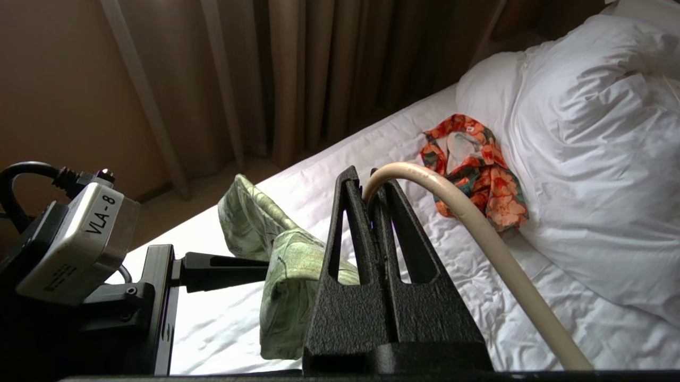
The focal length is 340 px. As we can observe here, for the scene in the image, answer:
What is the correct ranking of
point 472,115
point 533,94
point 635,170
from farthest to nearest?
point 472,115, point 533,94, point 635,170

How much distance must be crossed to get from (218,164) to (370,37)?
101.6 cm

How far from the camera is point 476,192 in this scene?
93.9cm

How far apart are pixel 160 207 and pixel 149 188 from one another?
12.0 centimetres

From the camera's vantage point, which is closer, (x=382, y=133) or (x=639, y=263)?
(x=639, y=263)

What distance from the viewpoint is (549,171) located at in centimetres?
89.9

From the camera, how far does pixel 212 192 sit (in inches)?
65.74

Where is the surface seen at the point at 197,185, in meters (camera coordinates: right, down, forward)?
(-0.705, -0.032, 1.686)

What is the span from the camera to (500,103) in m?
1.099

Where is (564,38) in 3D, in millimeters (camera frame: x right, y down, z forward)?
(671, -460, 1013)

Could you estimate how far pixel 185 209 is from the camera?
1.595 m

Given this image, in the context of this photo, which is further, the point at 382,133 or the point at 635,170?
the point at 382,133

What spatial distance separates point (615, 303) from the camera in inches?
33.33

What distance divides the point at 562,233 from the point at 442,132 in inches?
18.87

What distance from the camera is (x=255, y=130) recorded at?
1666 millimetres

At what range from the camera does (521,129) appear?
998mm

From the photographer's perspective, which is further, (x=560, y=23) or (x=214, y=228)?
(x=560, y=23)

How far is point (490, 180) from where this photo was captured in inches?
37.26

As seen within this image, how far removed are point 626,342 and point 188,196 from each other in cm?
165.9

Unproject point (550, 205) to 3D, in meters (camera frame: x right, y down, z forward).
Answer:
(0.543, 0.033, 0.882)

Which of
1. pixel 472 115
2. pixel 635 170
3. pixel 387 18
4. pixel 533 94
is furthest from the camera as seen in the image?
pixel 387 18

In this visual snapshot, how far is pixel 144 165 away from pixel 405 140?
1061mm

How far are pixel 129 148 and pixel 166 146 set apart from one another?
0.128m
